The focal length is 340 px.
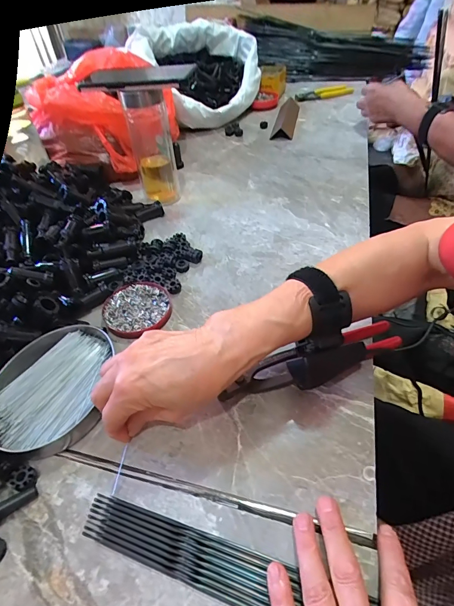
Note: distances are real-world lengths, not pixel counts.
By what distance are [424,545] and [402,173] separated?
83.8 centimetres

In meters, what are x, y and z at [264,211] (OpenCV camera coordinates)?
(0.061, -0.150, 0.566)

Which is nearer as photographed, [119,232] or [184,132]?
[119,232]

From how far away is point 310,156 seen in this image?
27.14 inches

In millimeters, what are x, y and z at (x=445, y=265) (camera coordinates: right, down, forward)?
(182, -31, 286)

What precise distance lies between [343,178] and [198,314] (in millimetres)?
398

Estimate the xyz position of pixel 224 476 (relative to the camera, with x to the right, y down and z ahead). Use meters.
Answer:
(-0.002, 0.146, 0.291)

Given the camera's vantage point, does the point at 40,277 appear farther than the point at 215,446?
Yes

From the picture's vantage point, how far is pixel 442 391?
0.56 metres

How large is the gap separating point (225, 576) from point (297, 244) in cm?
39.4

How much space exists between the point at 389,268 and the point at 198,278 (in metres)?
0.24

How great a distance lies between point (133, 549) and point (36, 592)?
69 millimetres

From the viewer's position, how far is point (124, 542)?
0.26 metres

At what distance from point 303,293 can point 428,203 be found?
704 mm

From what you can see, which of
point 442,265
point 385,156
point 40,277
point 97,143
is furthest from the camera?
point 385,156

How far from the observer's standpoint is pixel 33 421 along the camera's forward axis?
1.050 feet

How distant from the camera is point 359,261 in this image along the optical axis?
29.4 cm

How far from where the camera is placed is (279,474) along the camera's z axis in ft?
0.95

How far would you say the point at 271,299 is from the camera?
29.2cm

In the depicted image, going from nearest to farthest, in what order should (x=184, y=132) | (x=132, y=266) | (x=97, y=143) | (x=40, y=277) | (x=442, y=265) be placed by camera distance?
(x=442, y=265), (x=40, y=277), (x=132, y=266), (x=97, y=143), (x=184, y=132)

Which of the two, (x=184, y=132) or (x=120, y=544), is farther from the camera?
(x=184, y=132)

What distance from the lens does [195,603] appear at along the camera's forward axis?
235 mm

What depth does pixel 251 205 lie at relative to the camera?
1.909ft
